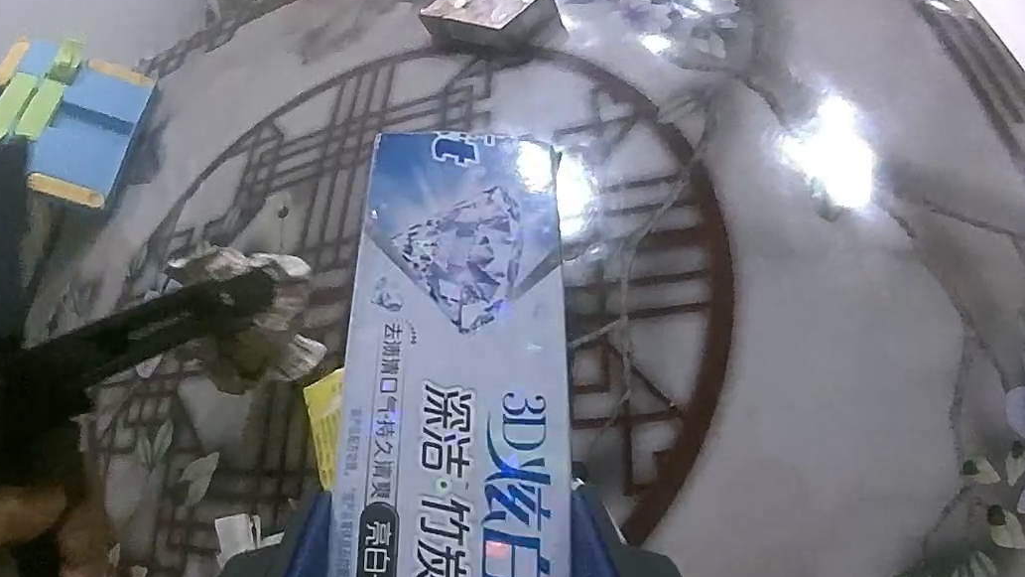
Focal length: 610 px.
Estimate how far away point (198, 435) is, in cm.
33.8
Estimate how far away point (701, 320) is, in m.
0.246
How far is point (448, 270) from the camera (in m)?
0.130
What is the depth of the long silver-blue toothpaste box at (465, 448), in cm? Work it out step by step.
True size: about 4.5 cm
Endpoints: (337, 445), (570, 452)
Apparent size = sqrt((570 - 337)^2 + (452 - 445)^2) = 233 px
Distance from the camera = focal length * true size / apparent size = 610 * 4.5 / 233 = 11.8 cm
